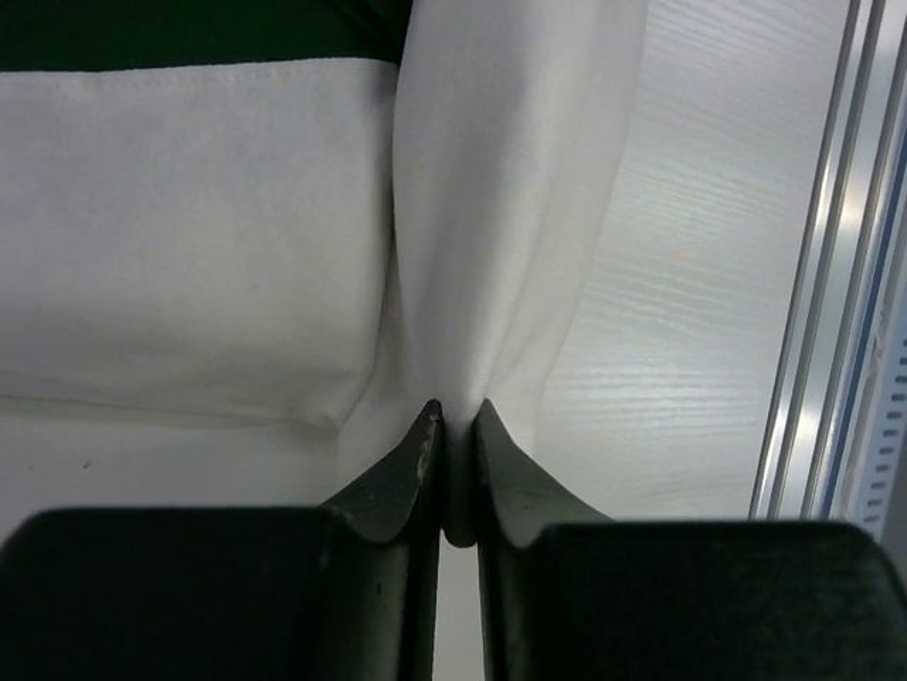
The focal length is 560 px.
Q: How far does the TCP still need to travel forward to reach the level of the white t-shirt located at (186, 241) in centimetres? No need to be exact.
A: 4
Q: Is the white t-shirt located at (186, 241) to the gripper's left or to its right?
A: left
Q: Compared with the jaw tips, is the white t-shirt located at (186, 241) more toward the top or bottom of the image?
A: top
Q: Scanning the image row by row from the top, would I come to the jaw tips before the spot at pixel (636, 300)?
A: no
